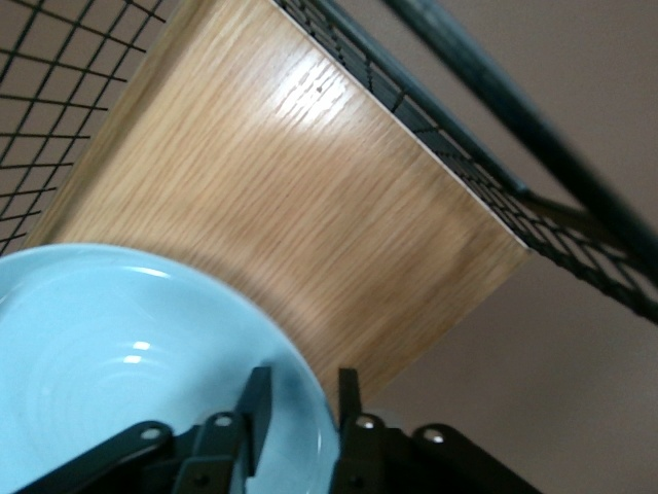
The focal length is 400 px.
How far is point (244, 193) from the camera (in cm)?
15.2
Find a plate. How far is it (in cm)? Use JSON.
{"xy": [119, 337], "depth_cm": 16.5}
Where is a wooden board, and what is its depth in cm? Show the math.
Location: (243, 162)
Edge pixels: (118, 104), (453, 324)
Size in the image = sqrt((453 - 118)^2 + (324 - 104)^2) = 401 px
Physical size ≈ 15.2 cm
Depth = focal length * physical size / size in the image = 400 * 15.2 / 401 = 15.2 cm
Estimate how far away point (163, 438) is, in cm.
11.0
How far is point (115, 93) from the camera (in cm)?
30.8
